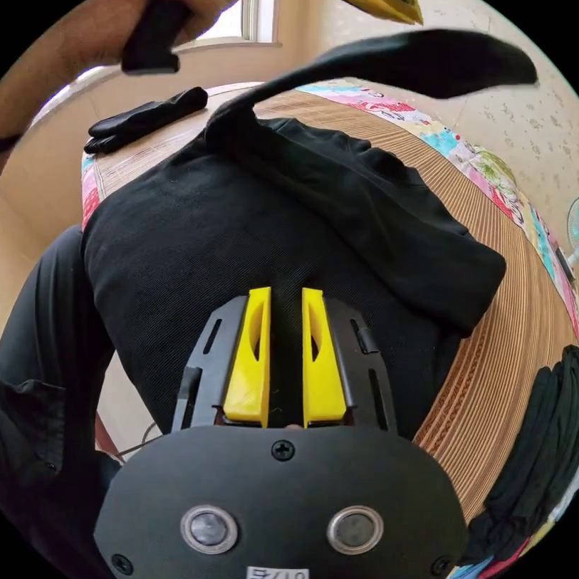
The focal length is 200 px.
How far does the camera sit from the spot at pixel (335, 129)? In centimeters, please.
45.0

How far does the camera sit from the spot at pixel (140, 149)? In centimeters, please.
35.2

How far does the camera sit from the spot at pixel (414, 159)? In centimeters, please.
44.0

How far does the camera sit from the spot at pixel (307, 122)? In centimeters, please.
45.8

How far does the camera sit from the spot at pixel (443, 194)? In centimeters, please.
37.9

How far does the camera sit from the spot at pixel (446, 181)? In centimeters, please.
42.4

